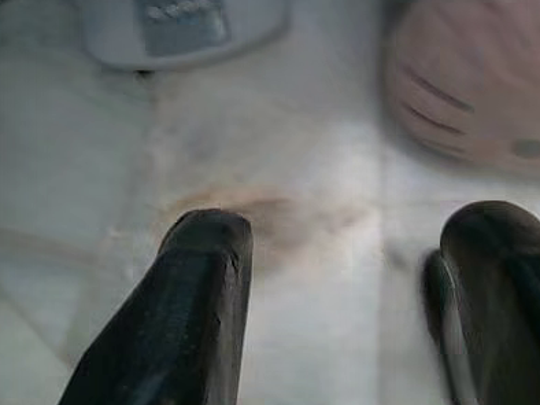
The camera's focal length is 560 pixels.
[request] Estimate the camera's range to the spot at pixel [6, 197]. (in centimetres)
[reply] 70.7 centimetres
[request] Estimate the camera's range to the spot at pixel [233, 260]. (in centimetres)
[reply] 8.2 centimetres
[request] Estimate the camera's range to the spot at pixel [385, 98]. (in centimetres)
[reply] 62.0 centimetres
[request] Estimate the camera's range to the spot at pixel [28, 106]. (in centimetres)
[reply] 72.1 centimetres
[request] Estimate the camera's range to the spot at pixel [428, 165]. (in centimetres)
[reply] 61.4 centimetres
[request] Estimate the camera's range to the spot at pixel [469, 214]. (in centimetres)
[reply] 9.6 centimetres
